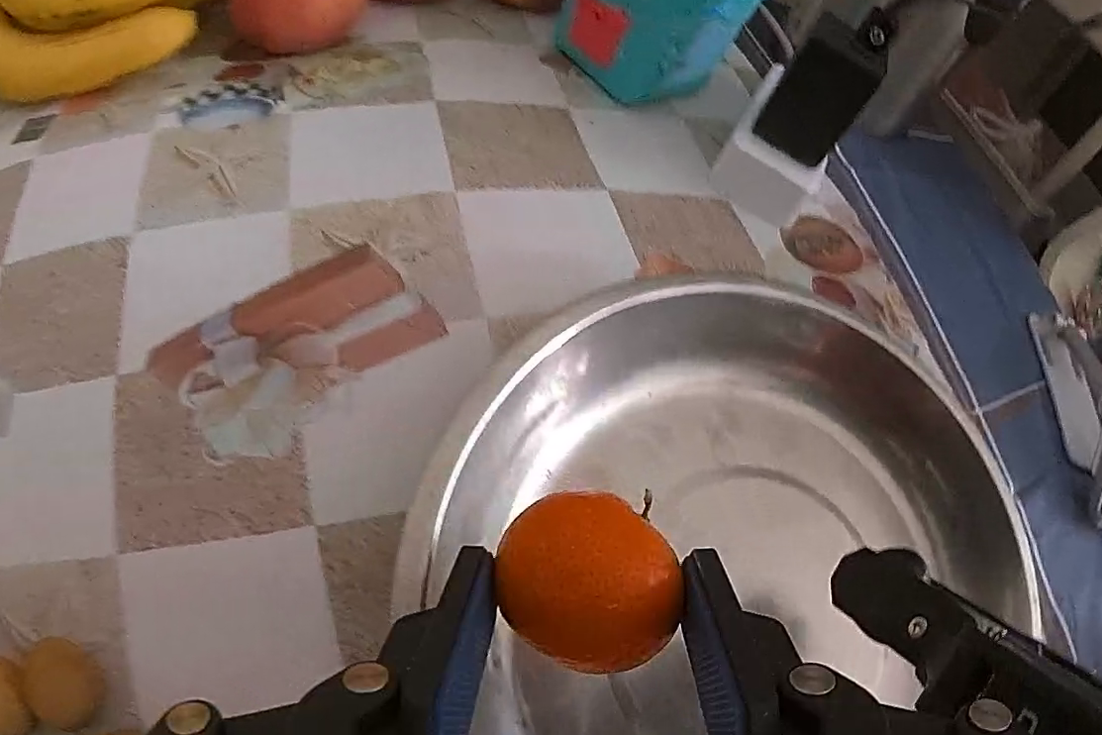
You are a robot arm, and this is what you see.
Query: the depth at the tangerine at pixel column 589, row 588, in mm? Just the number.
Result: 107
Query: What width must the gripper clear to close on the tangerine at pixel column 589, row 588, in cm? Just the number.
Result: 3.8
